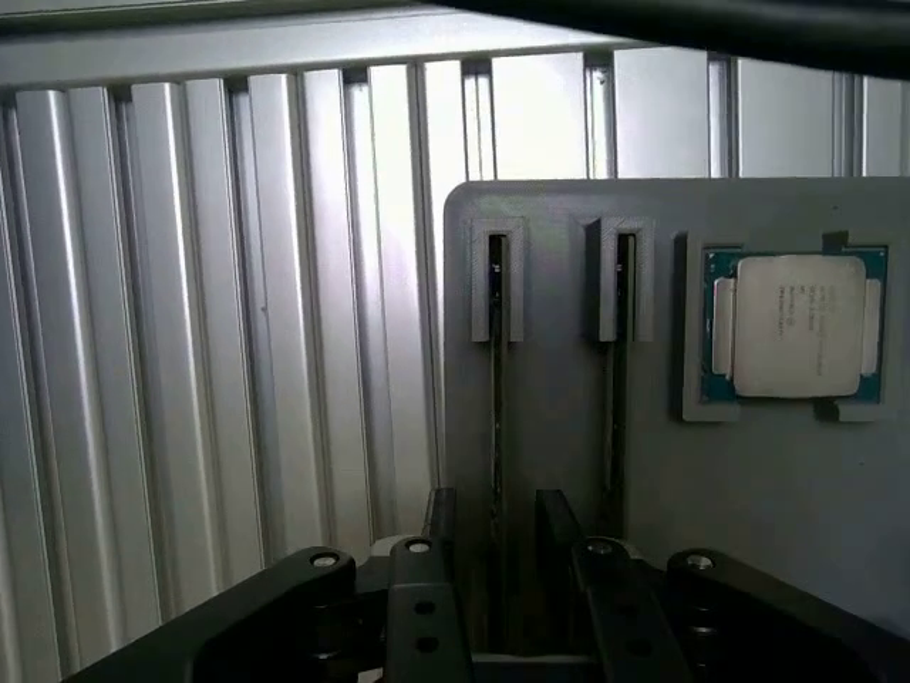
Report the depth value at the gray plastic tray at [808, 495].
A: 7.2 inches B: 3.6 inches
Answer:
A
